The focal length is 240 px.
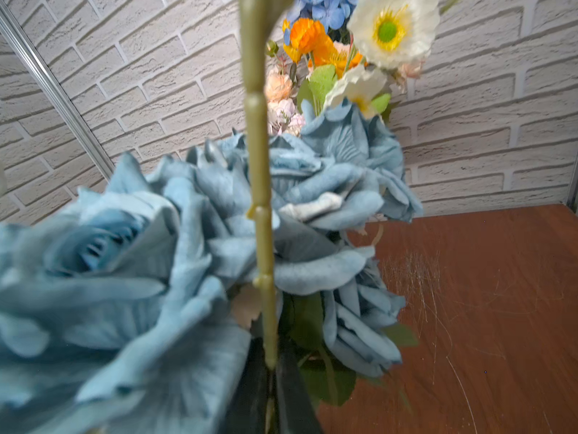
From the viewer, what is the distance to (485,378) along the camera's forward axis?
1.141 feet

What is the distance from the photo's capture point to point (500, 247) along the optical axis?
0.49 m

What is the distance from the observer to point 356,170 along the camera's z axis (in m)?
0.11

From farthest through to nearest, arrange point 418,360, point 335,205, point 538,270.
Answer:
1. point 538,270
2. point 418,360
3. point 335,205

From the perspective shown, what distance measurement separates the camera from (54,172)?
0.67m

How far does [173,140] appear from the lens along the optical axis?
2.294 feet

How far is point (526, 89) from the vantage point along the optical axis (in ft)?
1.54

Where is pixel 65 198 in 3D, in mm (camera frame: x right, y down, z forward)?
(-681, -52, 689)

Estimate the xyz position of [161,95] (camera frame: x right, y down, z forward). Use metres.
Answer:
(-0.346, -0.307, 0.626)

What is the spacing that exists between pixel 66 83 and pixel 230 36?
56.2 centimetres

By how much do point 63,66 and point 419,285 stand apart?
3.413 feet

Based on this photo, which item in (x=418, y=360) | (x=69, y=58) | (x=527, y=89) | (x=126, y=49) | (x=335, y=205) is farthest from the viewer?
(x=69, y=58)

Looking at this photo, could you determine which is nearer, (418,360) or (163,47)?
(418,360)

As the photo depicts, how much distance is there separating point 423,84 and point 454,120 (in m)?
0.10

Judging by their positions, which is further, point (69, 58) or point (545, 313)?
point (69, 58)

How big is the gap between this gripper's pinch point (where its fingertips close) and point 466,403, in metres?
0.37

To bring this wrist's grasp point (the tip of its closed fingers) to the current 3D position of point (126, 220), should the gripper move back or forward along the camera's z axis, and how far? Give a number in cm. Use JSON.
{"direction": "back", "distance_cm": 3.3}

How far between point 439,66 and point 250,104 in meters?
0.57

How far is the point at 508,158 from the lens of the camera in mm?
537

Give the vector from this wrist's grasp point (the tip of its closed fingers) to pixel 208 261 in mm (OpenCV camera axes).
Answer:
(-14, -37, -29)

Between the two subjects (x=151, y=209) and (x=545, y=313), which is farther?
(x=545, y=313)

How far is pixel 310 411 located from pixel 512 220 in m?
0.65

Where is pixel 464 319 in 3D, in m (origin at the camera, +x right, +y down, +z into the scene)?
(0.273, 0.150, 0.409)

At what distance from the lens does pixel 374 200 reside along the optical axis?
0.339 ft

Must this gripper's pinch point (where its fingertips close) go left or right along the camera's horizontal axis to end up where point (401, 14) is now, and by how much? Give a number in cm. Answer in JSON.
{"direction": "right", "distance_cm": 7.9}

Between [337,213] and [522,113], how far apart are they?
597mm

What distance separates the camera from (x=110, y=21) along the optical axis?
54.4 centimetres
